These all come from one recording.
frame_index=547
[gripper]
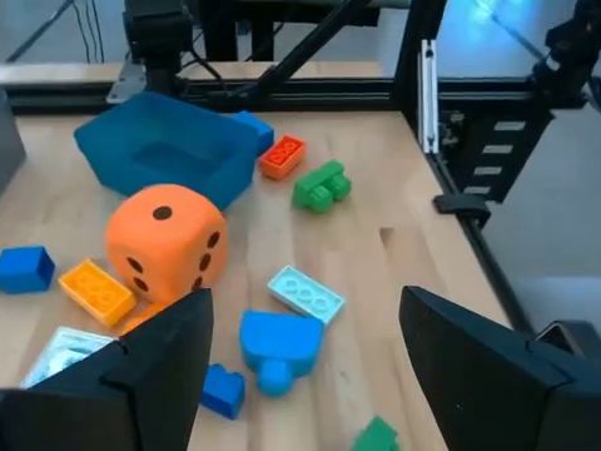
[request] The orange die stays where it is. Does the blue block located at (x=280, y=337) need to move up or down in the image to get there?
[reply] Up
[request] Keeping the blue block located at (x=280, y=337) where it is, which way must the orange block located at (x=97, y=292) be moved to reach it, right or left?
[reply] Right
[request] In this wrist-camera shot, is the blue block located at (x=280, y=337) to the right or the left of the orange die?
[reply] Right
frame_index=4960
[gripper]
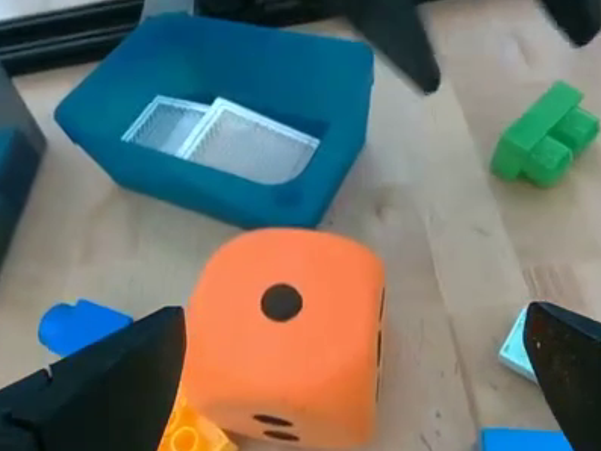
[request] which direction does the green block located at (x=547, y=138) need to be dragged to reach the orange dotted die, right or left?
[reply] Left
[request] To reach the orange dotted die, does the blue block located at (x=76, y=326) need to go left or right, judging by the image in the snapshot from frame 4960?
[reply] Right
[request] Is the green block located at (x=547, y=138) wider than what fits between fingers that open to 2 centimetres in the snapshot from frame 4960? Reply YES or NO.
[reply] YES
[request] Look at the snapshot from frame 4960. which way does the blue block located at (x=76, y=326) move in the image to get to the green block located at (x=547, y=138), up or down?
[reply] Up
